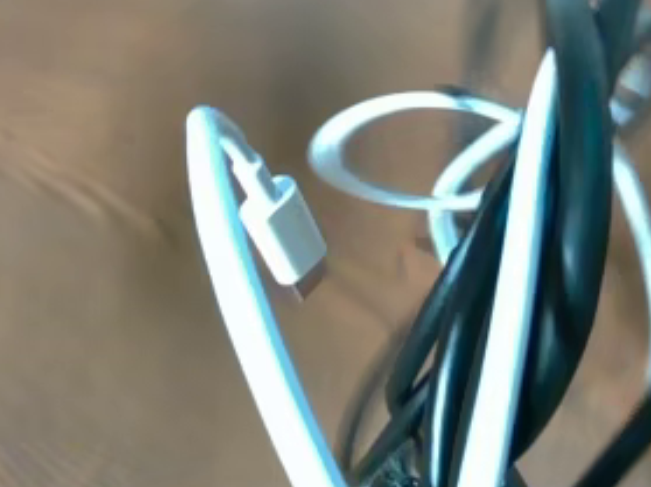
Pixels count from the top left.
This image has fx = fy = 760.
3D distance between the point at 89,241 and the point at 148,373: 0.113 m
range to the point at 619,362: 0.292 m
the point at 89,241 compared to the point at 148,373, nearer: the point at 148,373
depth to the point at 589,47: 0.095 m
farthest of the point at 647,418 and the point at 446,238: the point at 446,238
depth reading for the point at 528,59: 0.378 m
